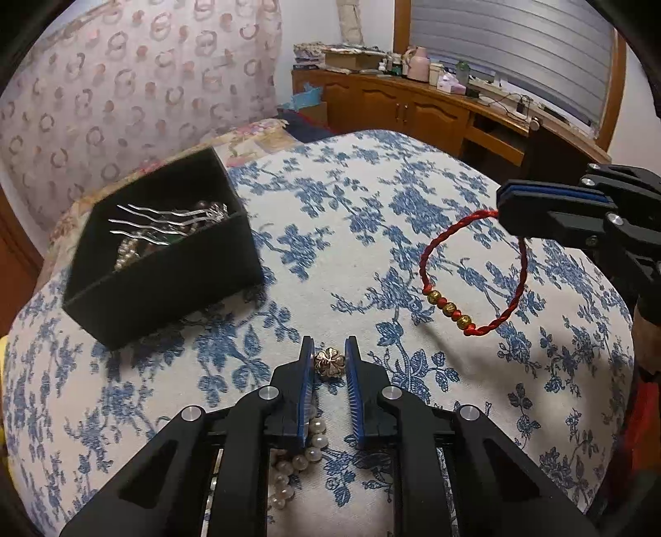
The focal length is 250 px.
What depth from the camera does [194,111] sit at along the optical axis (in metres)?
1.362

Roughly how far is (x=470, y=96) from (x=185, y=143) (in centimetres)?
197.4

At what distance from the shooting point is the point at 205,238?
11.6cm

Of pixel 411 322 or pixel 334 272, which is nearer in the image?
pixel 411 322

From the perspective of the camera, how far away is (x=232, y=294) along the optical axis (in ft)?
0.512

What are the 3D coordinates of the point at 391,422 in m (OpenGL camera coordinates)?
(0.019, -0.044, -0.069)

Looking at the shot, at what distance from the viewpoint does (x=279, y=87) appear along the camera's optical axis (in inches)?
64.00

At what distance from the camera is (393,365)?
12.9 centimetres

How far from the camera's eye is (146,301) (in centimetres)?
11.9

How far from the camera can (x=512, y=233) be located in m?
0.078

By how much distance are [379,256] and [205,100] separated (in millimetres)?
2001

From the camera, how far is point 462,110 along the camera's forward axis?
88.0 centimetres

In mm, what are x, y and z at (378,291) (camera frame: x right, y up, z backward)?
(31, -6, -160)

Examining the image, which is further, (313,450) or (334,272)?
(334,272)

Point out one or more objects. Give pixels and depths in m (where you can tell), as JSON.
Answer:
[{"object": "black open box", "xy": [165, 264], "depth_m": 0.112}, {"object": "gold flower charm", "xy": [329, 362], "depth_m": 0.126}, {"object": "wooden sideboard", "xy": [413, 103], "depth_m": 1.064}, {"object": "blue floral cloth", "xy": [351, 215], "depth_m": 0.206}, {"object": "pearl necklace", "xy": [298, 459]}, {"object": "red braided bracelet", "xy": [471, 273]}]

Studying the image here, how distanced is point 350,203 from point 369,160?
9.9 cm

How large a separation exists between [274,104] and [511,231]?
7.248 ft

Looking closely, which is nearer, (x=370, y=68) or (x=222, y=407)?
(x=222, y=407)
